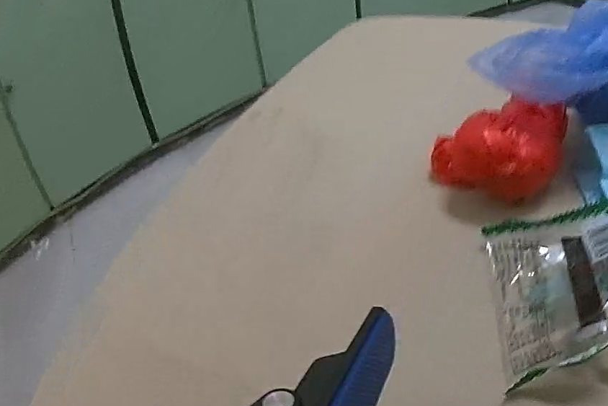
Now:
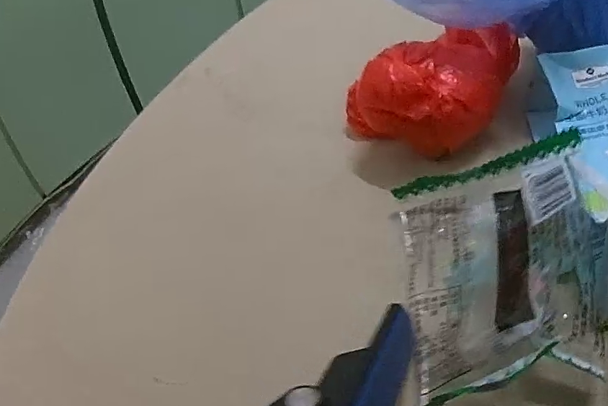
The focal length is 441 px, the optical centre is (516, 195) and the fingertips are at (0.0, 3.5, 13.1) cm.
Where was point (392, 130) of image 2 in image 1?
[480, 181]
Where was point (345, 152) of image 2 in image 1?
[432, 194]
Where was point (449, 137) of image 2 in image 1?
[526, 189]
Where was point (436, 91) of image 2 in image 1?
[519, 153]
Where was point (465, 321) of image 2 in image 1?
[550, 322]
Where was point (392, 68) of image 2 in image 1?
[487, 134]
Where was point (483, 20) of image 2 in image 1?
[551, 97]
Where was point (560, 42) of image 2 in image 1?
[603, 115]
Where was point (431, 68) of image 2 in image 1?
[514, 134]
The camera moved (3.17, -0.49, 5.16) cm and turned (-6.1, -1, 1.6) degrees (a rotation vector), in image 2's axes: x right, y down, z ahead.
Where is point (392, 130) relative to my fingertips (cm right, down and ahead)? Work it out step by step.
In image 1: (480, 181)
Lens distortion: small
With the camera's turn undone = (480, 181) rotated by (6.1, 1, -1.6) degrees = (486, 135)
Disparity in x = 486 - 392 = 94 px
Pixels from centre = 486 - 516 = -30 px
Depth = (focal length × move right - pixels from centre × move ahead) / disparity = (441 × 3.17 - (-30) × 5.16) / 94 = (1397.97 - (-154.8)) / 94 = 1552.77 / 94 = 16.5 cm
Right of the camera = (x - centre x) × depth / focal length = (392 - 516) × 16.5 / 441 = -4.6 cm
Down from the camera = (y - centre y) × depth / focal length = (130 - 195) × 16.5 / 441 = -2.4 cm
Offset = (right, down, depth) - fingertips = (-4.6, -2.4, 16.5) - (0.0, 3.5, 13.1) = (-4.6, -5.9, 3.4) cm
Would the fingertips close on that exact spot? no
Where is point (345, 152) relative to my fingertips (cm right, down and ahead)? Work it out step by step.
In image 1: (432, 194)
Lens distortion: too large to triangulate
Depth by eye ≈ 17.7 cm
Right of the camera ≈ -7.3 cm
Down from the camera ≈ -1.8 cm
Offset = (right, down, depth) - fingertips = (-7.3, -1.8, 17.7) - (0.0, 3.5, 13.1) = (-7.3, -5.3, 4.6) cm
Would the fingertips close on that exact spot? no
